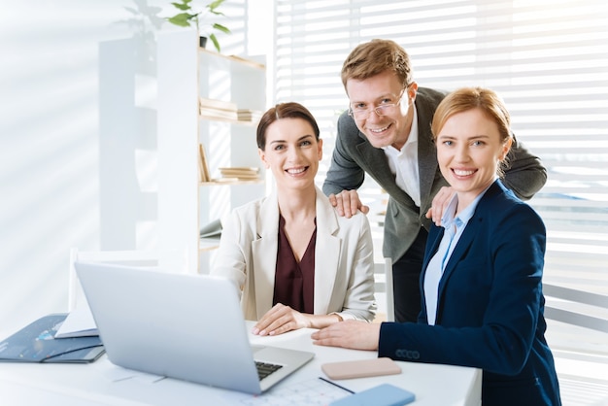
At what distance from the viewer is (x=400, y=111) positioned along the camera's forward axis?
186cm

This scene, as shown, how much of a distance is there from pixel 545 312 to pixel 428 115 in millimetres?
763

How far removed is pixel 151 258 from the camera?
2.19 m

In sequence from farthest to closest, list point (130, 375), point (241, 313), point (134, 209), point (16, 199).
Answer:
point (134, 209) → point (16, 199) → point (130, 375) → point (241, 313)

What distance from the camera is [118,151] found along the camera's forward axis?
11.0 ft

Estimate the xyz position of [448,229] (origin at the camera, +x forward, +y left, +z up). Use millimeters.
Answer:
(1484, -360, -67)

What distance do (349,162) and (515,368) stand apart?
1.23 metres

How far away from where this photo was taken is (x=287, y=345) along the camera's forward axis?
1315 millimetres

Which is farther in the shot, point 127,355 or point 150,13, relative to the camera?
point 150,13

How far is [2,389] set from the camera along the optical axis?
1.16m

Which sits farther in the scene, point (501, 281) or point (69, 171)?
point (69, 171)

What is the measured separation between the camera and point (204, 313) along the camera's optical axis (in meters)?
0.97

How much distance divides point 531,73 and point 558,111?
0.28 metres

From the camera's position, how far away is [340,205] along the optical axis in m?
1.91

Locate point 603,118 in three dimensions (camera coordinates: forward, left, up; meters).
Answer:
(3.40, -1.71, 0.48)

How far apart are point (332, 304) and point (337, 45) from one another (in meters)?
2.78

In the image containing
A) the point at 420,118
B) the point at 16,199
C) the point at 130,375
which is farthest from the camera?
the point at 16,199

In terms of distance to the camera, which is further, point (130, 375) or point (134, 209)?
point (134, 209)

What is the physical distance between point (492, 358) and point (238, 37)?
3663mm

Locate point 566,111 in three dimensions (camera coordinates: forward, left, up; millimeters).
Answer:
(3465, -1529, 534)

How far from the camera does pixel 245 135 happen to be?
408 cm

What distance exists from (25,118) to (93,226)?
27.7 inches

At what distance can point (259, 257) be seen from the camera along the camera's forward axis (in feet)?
6.04
